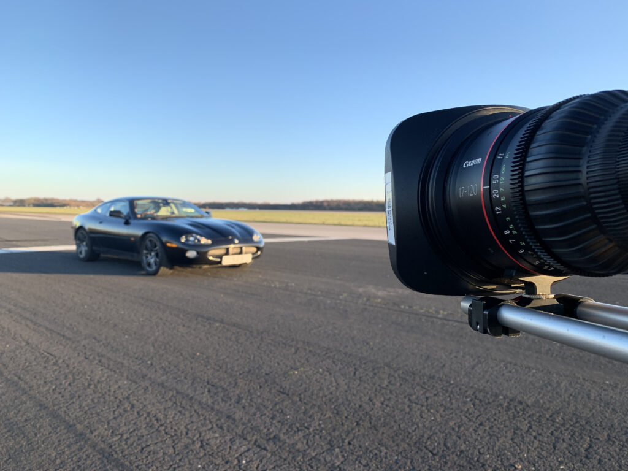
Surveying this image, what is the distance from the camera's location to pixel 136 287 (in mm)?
6289

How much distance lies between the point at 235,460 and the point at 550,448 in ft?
4.73

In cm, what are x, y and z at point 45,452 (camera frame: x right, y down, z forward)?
(-122, 98, 220)

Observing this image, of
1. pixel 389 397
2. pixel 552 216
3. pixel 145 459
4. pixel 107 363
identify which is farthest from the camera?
pixel 107 363

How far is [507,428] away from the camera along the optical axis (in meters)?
2.43

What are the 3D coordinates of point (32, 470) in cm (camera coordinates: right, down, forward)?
(-119, 100, 206)

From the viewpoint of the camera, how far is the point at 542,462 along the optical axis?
2.12m

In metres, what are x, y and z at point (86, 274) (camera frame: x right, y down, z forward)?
(-3.44, 0.59, 7.36)

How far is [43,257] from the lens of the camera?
933 cm

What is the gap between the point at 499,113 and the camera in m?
1.45

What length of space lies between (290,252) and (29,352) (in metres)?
7.17

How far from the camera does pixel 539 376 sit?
3174mm

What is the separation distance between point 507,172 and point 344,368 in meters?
2.43

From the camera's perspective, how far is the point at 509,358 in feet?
11.5

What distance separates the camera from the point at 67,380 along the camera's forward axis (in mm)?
3061

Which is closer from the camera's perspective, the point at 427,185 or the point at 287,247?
the point at 427,185

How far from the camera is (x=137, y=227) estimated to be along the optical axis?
7723 millimetres

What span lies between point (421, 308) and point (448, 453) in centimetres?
302

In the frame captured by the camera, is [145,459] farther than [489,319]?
Yes

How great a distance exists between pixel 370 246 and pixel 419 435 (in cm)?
1008

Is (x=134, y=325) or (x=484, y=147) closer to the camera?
(x=484, y=147)

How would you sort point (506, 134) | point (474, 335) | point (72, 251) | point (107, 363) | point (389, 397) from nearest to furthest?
point (506, 134) → point (389, 397) → point (107, 363) → point (474, 335) → point (72, 251)

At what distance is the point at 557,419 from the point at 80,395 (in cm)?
265
